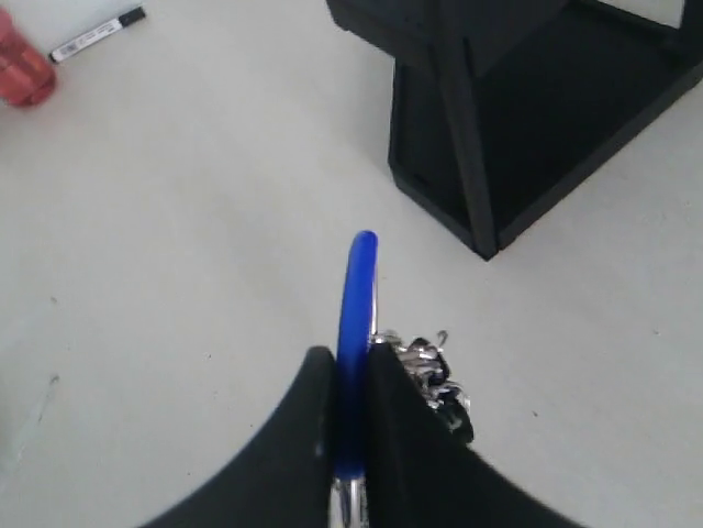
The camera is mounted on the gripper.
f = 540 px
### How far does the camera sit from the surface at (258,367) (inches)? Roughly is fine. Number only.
15

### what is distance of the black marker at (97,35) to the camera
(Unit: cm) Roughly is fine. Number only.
74

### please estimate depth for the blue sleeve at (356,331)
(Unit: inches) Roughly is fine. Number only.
4

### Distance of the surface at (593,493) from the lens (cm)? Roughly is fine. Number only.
28

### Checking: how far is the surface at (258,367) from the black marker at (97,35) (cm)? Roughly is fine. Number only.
58

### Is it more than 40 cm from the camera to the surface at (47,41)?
yes

